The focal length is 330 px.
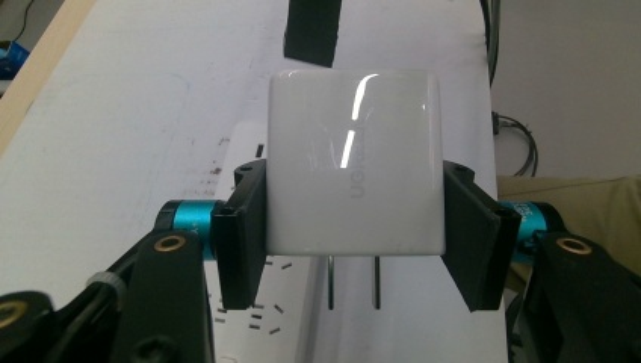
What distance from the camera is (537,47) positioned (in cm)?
108.1

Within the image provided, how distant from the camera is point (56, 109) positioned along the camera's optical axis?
37.6cm

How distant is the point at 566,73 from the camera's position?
1026 mm

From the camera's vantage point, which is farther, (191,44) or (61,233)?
(191,44)

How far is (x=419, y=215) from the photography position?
0.298 ft

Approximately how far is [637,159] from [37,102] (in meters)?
1.295

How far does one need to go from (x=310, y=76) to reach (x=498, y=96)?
1.115 m

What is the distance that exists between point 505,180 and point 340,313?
27.5 cm

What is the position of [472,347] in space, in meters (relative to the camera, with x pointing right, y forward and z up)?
(0.100, 0.215, -0.109)

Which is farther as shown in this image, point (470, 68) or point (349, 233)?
point (470, 68)

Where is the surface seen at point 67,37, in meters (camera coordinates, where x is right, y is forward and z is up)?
(-0.334, 0.429, 0.191)

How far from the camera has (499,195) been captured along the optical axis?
373mm

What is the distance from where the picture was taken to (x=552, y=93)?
100.5cm

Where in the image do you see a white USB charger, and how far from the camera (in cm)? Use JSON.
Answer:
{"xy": [356, 170], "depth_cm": 9.3}

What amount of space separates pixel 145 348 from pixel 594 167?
115.4cm

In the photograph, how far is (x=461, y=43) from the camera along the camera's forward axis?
31.9cm

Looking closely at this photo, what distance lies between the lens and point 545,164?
920 millimetres

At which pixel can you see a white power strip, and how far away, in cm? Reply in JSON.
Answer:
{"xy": [250, 318], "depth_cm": 21.7}

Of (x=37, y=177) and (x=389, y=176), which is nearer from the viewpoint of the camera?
(x=389, y=176)
